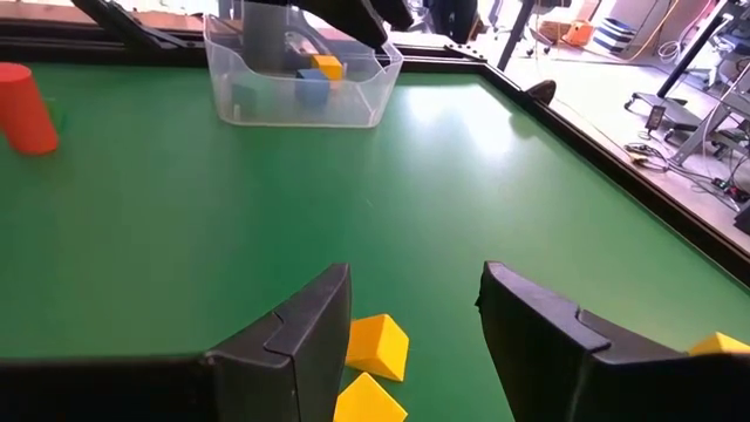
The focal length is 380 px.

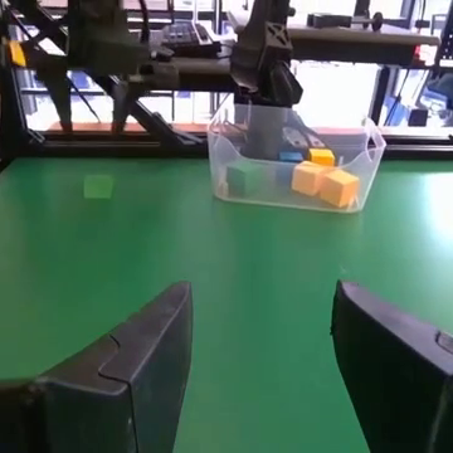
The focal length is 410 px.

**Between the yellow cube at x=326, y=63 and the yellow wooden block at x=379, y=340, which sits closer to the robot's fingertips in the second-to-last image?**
yellow wooden block

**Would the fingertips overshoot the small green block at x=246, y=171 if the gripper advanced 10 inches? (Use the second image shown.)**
No.

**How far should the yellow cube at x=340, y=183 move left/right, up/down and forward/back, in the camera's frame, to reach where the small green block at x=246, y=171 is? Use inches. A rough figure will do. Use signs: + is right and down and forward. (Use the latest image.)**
-4, -1, 0

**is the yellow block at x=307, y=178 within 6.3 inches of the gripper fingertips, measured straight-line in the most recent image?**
No.

